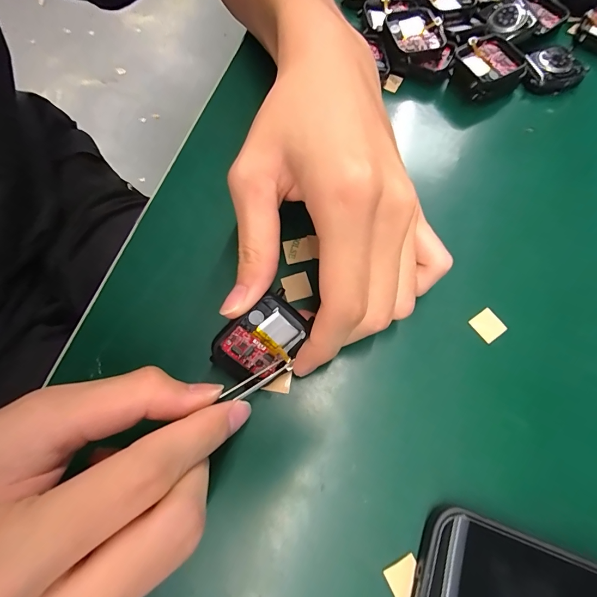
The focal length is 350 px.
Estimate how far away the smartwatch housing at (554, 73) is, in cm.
25.4
